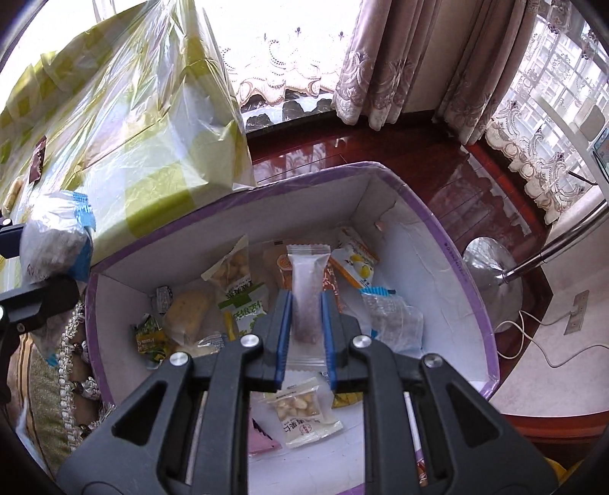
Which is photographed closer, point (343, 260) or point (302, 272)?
point (302, 272)

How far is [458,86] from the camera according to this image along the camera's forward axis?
89.7cm

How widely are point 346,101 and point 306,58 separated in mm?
274

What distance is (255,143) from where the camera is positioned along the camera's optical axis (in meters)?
1.01

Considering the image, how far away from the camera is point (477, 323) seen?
0.15 m

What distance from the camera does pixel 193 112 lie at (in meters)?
0.16

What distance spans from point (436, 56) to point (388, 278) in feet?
3.88

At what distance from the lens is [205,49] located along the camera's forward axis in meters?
0.15

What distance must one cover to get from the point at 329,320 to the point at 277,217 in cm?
14.8

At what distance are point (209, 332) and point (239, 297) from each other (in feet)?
0.17

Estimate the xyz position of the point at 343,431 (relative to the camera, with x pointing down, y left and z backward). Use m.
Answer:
(0.210, -0.039, -0.187)

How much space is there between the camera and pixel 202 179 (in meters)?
0.15

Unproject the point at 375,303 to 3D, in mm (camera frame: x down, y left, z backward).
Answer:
(66, -68, -222)

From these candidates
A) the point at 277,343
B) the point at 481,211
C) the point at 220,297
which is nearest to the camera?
the point at 277,343

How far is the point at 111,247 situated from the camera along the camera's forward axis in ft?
0.44

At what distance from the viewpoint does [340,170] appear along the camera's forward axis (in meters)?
0.20

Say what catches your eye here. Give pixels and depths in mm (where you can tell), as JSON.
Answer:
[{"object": "box", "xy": [438, 229], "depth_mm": 180}, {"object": "slim frosted packet", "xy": [308, 278], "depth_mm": 107}, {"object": "fringed cushion", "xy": [69, 362]}]

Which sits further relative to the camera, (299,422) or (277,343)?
(299,422)
